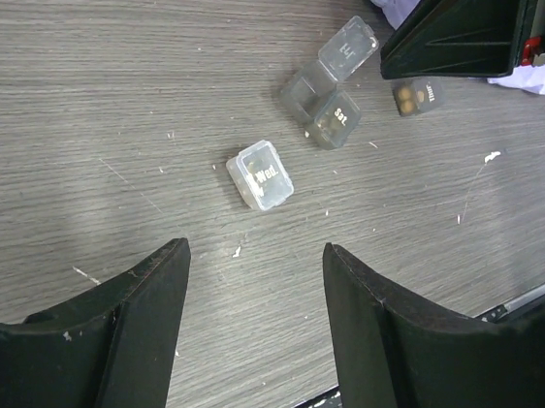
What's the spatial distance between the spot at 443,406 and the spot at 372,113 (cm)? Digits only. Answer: 28.8
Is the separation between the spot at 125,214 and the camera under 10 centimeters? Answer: no
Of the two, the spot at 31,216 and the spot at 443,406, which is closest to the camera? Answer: spot at 443,406
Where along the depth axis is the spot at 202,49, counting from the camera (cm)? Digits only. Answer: 24.9
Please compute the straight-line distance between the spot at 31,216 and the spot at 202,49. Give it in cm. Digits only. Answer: 14.5
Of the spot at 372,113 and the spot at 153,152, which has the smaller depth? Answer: spot at 153,152
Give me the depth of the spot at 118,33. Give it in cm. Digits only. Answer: 22.3
